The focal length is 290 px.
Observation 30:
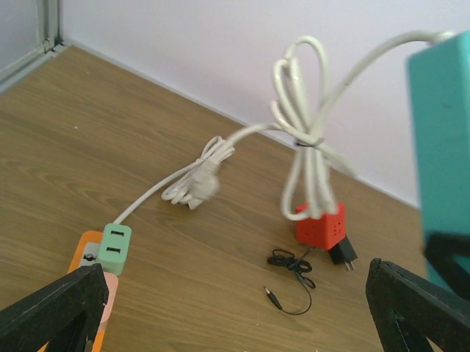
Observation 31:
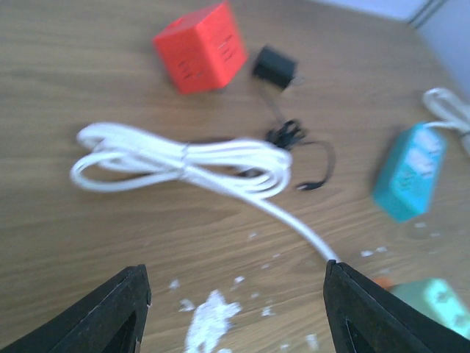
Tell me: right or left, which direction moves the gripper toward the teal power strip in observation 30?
right
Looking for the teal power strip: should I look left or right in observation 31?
right
